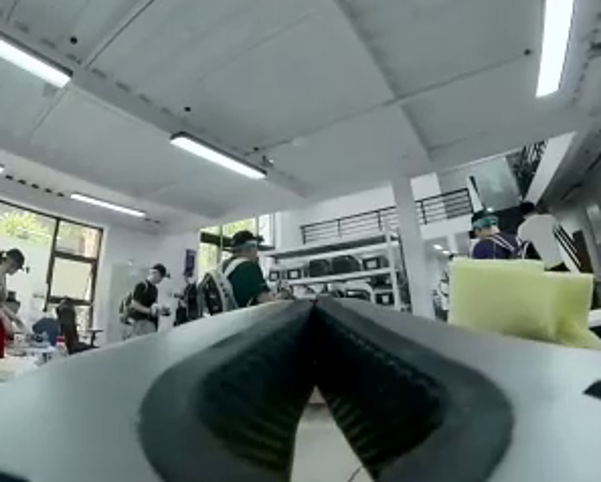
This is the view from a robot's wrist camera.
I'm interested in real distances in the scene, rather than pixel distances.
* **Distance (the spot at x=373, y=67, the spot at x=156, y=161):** 8.9ft
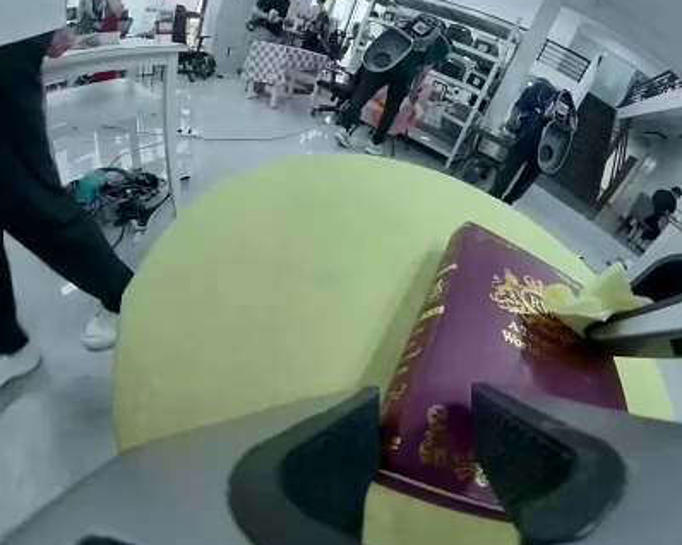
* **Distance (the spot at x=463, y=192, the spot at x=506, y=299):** 1.0ft
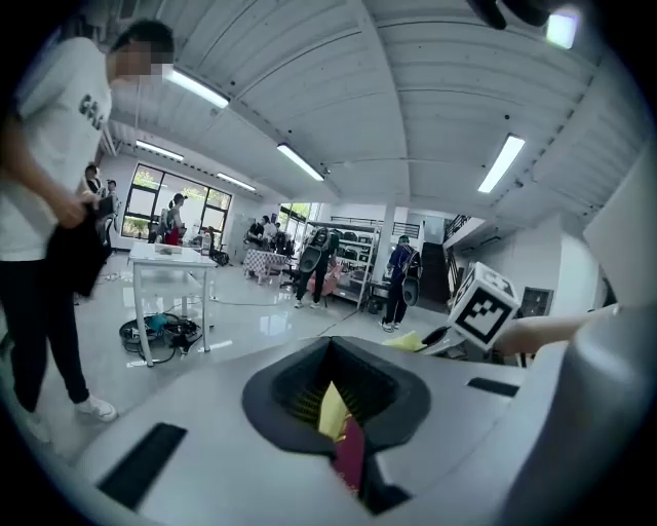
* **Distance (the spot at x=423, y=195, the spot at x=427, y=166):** 3.6ft
